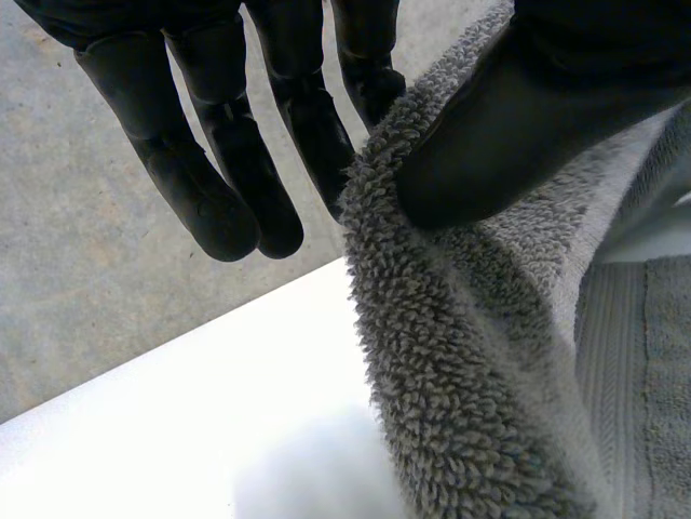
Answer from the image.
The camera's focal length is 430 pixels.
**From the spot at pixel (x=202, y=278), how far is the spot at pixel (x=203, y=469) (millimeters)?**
Just about 341 millimeters.

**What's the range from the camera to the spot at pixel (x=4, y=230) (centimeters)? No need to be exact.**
It's 52 centimeters away.

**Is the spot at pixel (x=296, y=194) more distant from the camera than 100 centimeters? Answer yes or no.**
No

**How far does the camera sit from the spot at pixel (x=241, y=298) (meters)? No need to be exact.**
Depth: 0.63 meters.

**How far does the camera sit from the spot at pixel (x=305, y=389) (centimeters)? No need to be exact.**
Somewhere near 37 centimeters.

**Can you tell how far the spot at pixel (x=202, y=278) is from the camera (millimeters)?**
The depth is 610 millimeters.

